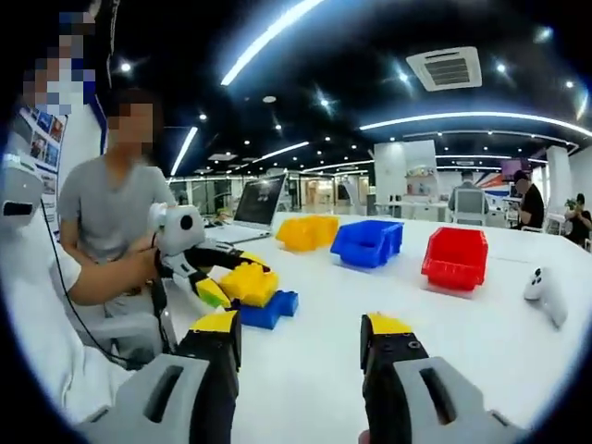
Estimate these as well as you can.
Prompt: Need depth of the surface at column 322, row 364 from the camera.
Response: Somewhere near 146 millimetres.

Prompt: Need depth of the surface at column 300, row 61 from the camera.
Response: Somewhere near 1958 millimetres.

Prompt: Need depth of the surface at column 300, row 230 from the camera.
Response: Somewhere near 522 millimetres.

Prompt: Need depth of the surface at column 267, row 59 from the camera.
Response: Somewhere near 1881 millimetres.

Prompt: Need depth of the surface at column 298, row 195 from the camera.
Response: Somewhere near 5203 millimetres.

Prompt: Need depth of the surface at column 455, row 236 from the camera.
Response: Somewhere near 330 millimetres.

